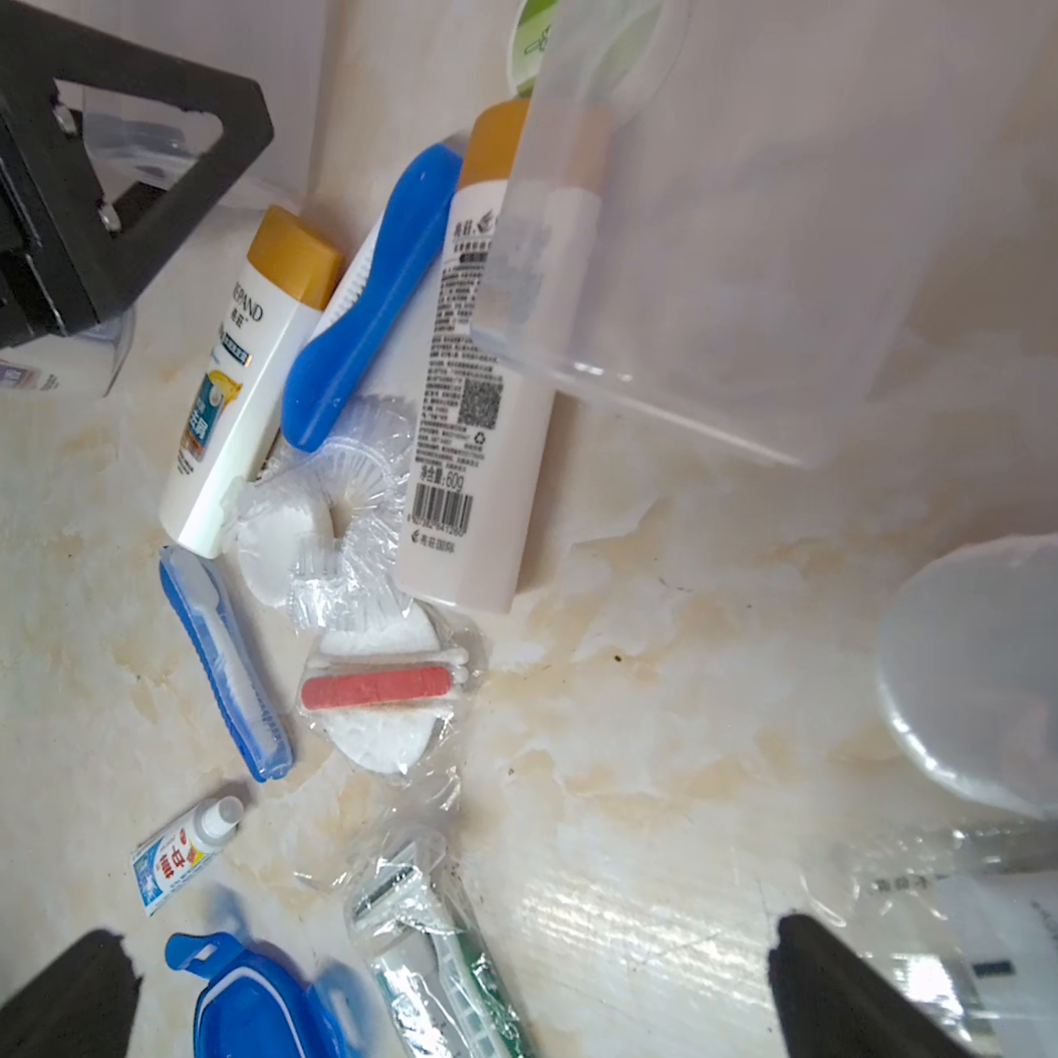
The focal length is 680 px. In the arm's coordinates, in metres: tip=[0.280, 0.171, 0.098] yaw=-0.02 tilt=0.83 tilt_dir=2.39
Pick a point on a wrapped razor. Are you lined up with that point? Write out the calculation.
Wrapped razor: pixel (452, 1031)
Spot straight below the gripper: (687, 819)
Error right in the image ≈ -0.068 m
Error up in the image ≈ -0.067 m
Image right, in the arm's axes = (cos(yaw), sin(yaw)) = (cos(-0.02), sin(-0.02)) = (1.000, -0.020)
Image up, in the arm's axes = (-sin(yaw), cos(yaw)) = (0.020, 1.000)
Move = error right × image right + error up × image up = -0.068 × (1.000, -0.020) + (-0.067) × (0.020, 1.000) = (-0.069, -0.066) m
Target = tip + move = (0.280, 0.171) + (-0.069, -0.066) = (0.211, 0.105) m
Distance to move = √((-0.069)² + (-0.066)²) = 0.095 m
Lined up (within 0.02 m)? 0.095 ≥ 0.02, so no
